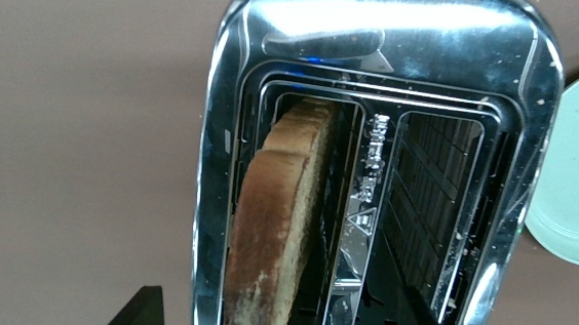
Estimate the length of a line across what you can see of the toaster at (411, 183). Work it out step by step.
Actual size ≈ 14.8 cm
Endpoints: (200, 163), (530, 195)
Size in pixels = √((530 - 200)² + (195 - 163)²) = 332 px
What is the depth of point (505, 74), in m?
0.16
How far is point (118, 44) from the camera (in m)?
0.34
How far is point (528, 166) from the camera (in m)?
0.17
